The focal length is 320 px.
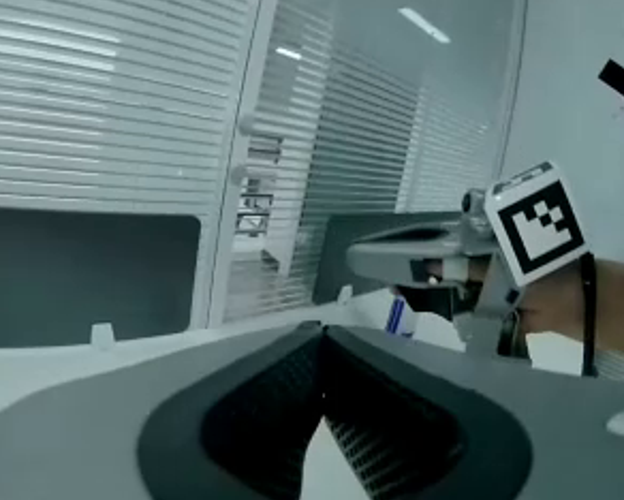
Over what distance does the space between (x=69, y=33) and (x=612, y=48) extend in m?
1.741

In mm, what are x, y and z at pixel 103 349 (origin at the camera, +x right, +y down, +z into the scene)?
(-359, 188, 522)

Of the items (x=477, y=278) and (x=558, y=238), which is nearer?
(x=558, y=238)

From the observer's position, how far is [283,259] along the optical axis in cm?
73.5

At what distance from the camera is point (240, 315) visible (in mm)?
721

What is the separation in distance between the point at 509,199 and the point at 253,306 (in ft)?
2.036

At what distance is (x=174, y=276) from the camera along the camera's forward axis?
567 mm

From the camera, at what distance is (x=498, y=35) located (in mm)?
1003

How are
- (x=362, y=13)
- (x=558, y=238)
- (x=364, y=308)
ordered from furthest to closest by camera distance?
(x=364, y=308)
(x=362, y=13)
(x=558, y=238)

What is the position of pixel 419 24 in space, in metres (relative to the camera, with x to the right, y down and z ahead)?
(0.306, -0.615, 0.722)

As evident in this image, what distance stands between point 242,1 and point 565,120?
1.354 metres

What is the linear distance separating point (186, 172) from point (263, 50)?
26.4cm

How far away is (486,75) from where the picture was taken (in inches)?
40.30

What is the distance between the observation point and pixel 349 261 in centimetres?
28.3

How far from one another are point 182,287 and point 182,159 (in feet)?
0.768

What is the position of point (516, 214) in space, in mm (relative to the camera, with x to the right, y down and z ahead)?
(135, -18, 193)

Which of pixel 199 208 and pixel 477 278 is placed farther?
pixel 199 208

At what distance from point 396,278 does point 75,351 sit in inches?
21.45

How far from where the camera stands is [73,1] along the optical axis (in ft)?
1.018

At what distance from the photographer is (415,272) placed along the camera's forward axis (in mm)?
246

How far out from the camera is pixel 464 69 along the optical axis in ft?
3.014

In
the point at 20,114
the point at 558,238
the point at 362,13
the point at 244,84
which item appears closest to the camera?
the point at 558,238
